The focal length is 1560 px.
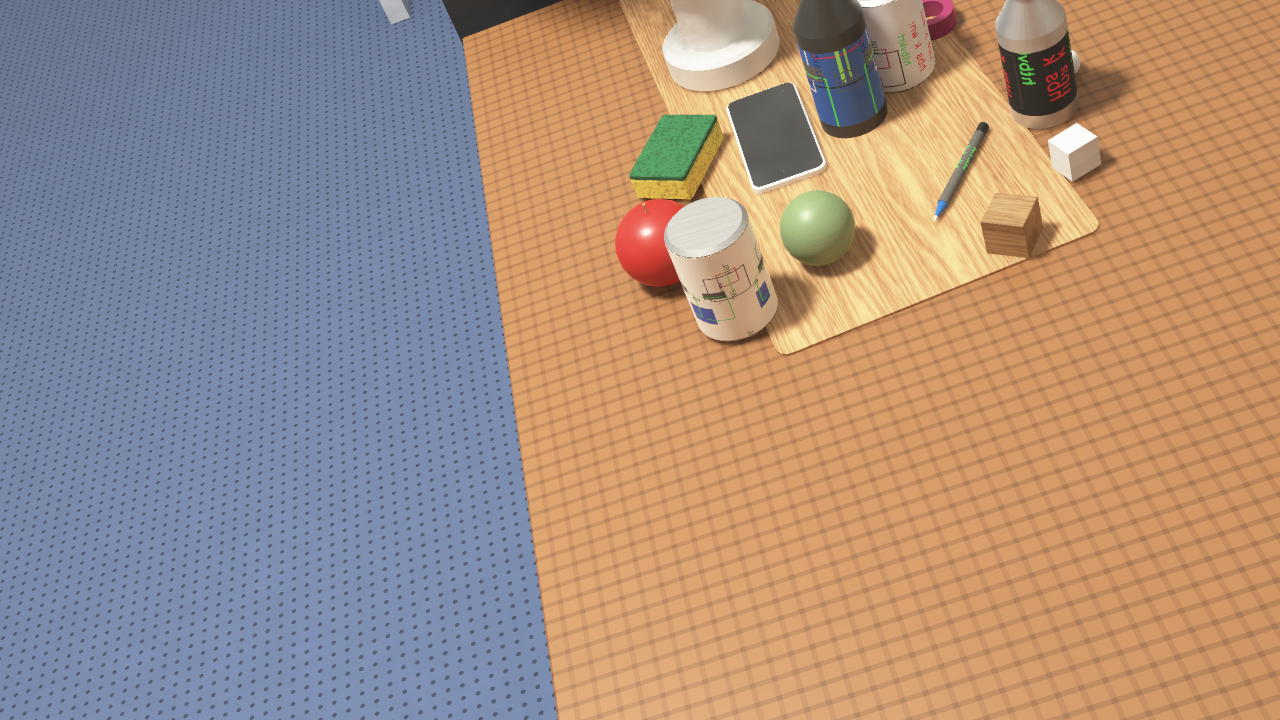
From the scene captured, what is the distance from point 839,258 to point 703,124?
24.6 centimetres

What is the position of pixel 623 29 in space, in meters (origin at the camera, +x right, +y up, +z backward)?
(-0.019, 0.377, -1.778)

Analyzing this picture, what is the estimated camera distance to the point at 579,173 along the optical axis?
5.291ft

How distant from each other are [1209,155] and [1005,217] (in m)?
0.20

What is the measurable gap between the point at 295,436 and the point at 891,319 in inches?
67.74

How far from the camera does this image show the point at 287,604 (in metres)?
2.54

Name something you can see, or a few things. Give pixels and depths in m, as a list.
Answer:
- phone (775, 138): 1.532 m
- ball (817, 227): 1.350 m

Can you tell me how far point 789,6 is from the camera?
170.0 centimetres

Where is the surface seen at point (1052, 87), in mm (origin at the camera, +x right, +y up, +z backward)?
(370, 245, -1400)

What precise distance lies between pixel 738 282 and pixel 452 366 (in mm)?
1563

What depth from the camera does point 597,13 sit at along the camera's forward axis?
181.9 cm

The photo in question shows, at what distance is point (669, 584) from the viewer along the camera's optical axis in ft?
3.96

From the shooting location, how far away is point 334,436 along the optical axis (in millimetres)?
2788

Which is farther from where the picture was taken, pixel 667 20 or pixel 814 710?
pixel 667 20

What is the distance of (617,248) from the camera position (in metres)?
1.42

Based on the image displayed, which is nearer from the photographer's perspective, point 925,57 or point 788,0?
point 925,57

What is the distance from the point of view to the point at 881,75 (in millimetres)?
1520

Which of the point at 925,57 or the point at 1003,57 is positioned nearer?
the point at 1003,57
